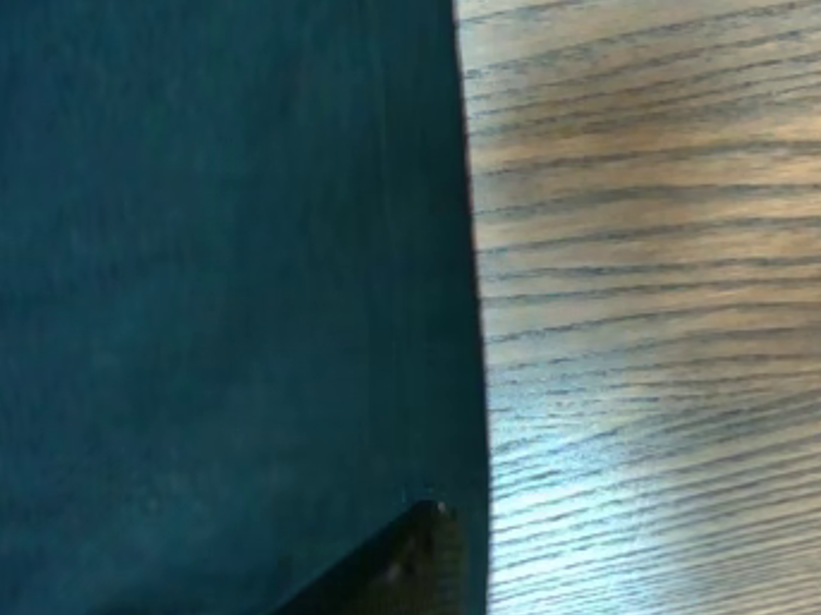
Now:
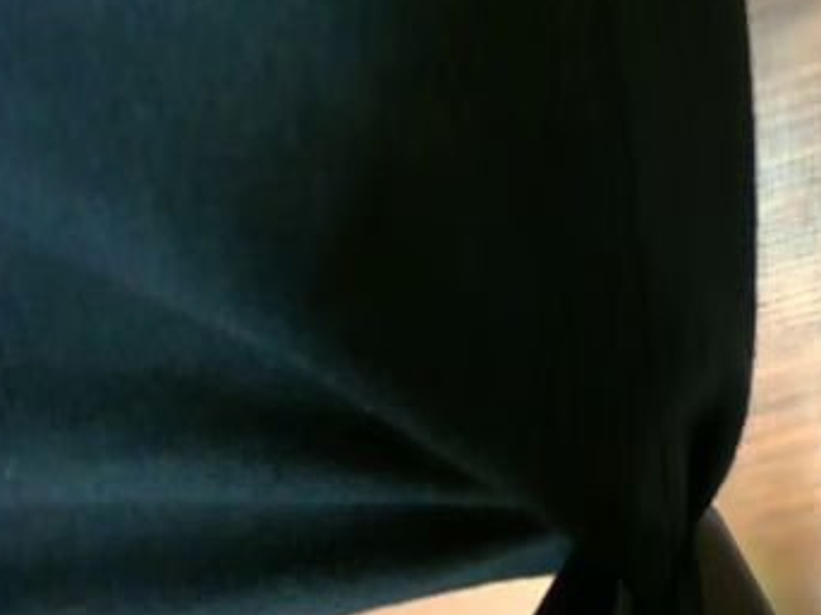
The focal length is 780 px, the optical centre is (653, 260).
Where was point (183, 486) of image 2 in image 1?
out of view
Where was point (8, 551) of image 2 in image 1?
out of view
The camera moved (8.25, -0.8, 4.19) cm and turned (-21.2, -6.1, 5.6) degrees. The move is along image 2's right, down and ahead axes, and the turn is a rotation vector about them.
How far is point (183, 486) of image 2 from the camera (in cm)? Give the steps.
Same point in image 1: out of view, so can't triangulate
Estimated depth ≈ 17.9 cm
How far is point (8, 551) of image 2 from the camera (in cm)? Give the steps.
Same point in image 1: out of view, so can't triangulate
Estimated depth ≈ 19.1 cm
